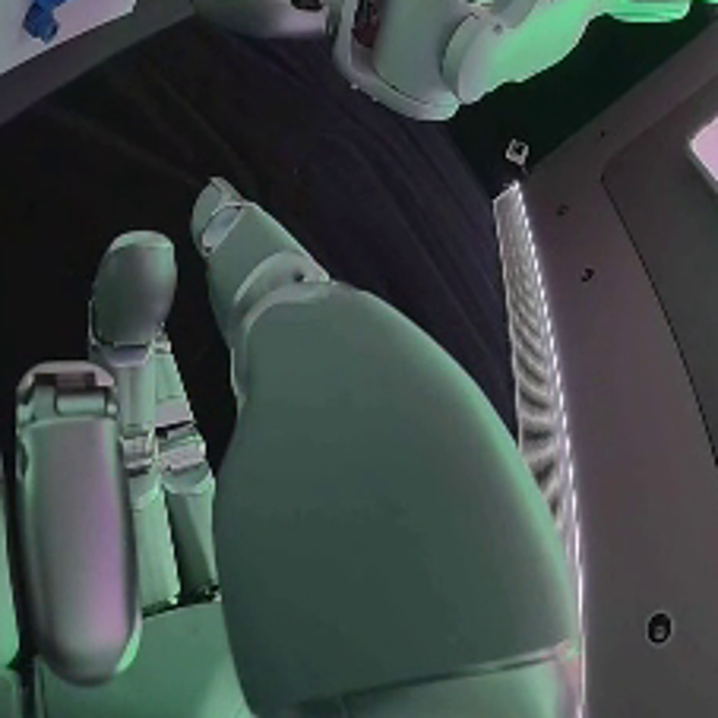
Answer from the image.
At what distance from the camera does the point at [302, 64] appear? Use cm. 144 centimeters.
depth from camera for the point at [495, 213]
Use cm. 285 centimeters.
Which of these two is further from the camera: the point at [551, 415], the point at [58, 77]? The point at [551, 415].
